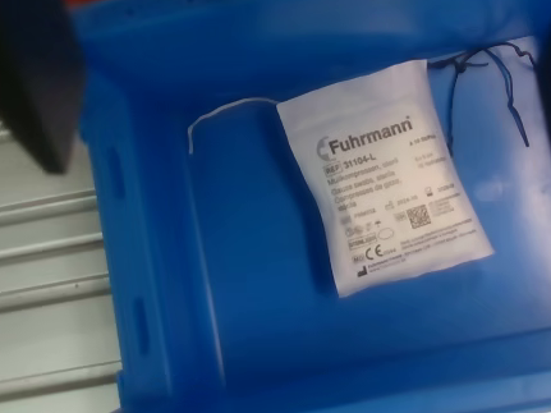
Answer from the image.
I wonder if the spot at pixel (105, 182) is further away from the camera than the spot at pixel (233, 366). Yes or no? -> No.
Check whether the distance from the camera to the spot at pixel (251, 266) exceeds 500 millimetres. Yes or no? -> No.
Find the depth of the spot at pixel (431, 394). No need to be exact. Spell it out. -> Two hundred thirty-six millimetres.
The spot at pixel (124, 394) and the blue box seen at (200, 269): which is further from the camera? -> The blue box seen at (200, 269).
